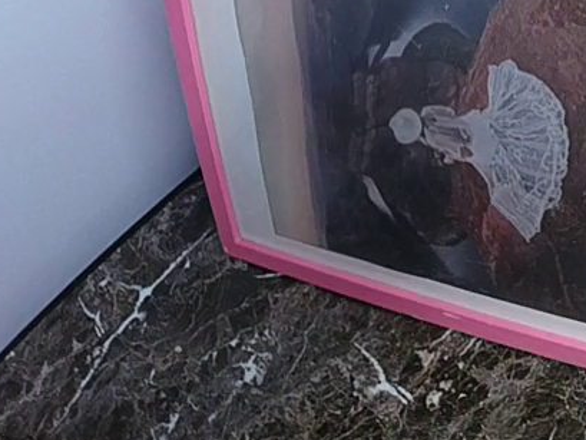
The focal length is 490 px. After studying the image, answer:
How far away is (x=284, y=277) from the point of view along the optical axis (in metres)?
0.465

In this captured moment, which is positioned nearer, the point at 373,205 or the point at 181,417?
the point at 373,205

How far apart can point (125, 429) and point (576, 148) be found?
0.445 m

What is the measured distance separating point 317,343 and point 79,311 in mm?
294

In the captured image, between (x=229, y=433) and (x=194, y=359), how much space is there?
0.274ft

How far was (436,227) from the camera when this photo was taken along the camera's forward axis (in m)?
0.336

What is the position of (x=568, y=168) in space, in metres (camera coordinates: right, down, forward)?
(0.158, -0.030, 0.252)

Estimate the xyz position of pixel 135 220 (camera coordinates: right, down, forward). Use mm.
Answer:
(-198, 0, 596)

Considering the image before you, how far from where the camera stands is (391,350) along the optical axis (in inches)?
15.32

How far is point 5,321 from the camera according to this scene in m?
0.550

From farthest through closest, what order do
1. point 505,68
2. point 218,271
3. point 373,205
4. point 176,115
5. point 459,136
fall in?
point 176,115 > point 218,271 > point 373,205 > point 459,136 > point 505,68

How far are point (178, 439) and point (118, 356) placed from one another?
4.74 inches

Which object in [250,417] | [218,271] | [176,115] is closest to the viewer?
[250,417]

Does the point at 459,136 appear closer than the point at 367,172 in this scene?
Yes

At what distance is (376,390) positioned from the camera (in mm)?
375

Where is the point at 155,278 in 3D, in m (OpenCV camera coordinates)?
(-0.150, 0.063, 0.520)

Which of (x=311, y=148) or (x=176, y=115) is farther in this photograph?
(x=176, y=115)

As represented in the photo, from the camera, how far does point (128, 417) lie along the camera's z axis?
43.7 centimetres

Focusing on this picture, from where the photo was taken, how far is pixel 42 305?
1.882ft

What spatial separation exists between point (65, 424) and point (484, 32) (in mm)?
517

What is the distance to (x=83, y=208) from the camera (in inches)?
21.48

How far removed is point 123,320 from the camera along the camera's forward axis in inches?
19.84

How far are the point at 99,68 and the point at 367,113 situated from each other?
1.016 feet
